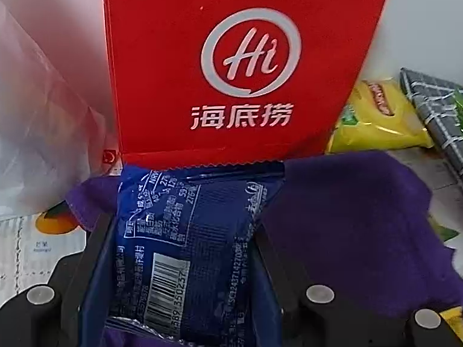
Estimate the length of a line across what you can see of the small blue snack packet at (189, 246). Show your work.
Physical size ≈ 3.8 cm
Endpoints: (115, 235), (247, 256)
Size in the image = √((247 - 115)² + (256 - 235)²) = 134 px
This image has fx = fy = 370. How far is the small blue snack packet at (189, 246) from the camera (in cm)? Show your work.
Depth = focal length · physical size / size in the image = 370 · 3.8 / 134 = 10.5 cm
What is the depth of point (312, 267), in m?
0.311
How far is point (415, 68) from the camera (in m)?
0.499
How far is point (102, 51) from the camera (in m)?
0.378
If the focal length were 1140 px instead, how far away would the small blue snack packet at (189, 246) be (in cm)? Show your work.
Depth = focal length · physical size / size in the image = 1140 · 3.8 / 134 = 32.3 cm
